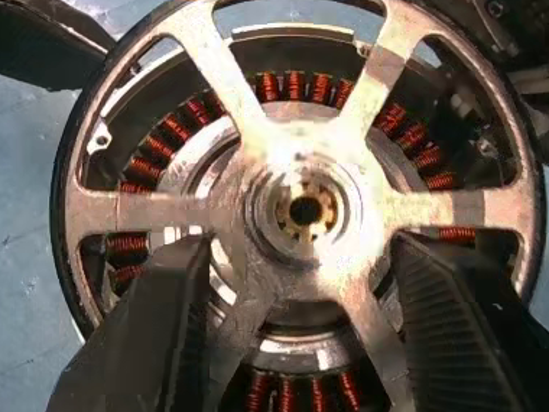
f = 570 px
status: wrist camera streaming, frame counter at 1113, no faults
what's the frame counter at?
1113
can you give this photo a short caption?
gripper over a spoked motor with wire windings
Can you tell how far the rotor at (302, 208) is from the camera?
9.6 cm.
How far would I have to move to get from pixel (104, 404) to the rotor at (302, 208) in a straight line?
4.7 cm.
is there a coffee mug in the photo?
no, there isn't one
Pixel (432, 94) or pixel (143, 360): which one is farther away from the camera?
Pixel (432, 94).
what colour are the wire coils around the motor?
the coils are a coppery red-orange.
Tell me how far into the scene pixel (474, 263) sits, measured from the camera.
8.0 cm.
